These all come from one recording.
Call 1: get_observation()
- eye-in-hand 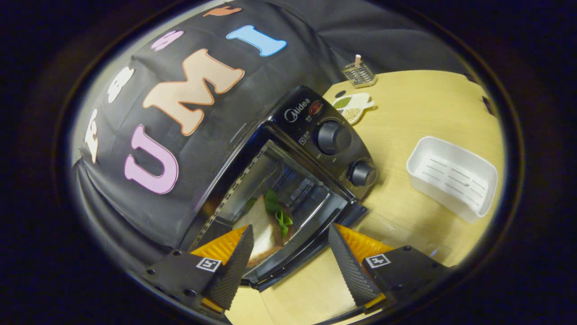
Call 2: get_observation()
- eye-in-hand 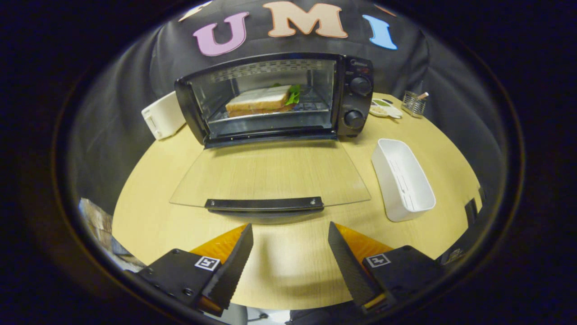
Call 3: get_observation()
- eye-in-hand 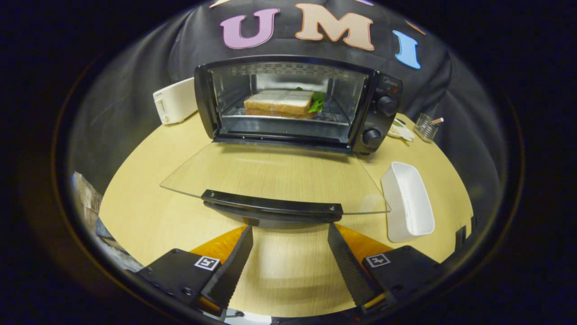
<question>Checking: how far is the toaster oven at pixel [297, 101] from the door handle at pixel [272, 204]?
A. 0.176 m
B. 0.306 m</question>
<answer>A</answer>
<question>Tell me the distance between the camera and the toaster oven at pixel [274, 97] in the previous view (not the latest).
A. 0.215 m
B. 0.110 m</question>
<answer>A</answer>
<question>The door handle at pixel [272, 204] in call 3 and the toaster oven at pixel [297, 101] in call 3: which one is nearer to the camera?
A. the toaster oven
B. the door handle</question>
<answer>B</answer>
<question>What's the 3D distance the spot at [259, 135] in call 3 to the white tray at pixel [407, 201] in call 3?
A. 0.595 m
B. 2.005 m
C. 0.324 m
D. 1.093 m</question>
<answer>C</answer>
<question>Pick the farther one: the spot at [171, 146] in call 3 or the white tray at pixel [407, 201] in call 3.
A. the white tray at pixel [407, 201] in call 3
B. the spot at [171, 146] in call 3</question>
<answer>B</answer>
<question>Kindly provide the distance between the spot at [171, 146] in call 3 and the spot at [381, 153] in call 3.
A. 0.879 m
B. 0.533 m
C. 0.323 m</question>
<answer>B</answer>
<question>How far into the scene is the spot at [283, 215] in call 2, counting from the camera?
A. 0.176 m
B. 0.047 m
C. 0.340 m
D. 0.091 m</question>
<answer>A</answer>
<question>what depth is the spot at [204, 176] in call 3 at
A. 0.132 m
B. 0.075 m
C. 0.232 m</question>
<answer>C</answer>
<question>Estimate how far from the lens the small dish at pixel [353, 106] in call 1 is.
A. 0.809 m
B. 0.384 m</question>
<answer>B</answer>
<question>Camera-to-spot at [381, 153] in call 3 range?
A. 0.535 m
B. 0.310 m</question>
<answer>B</answer>
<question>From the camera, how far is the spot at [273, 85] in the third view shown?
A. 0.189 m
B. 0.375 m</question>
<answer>B</answer>
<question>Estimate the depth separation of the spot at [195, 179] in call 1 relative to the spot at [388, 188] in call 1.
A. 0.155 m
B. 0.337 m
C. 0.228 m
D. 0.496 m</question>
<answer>B</answer>
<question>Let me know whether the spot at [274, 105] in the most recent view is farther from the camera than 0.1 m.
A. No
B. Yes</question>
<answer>B</answer>
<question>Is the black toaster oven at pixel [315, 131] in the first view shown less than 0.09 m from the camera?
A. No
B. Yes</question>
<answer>A</answer>
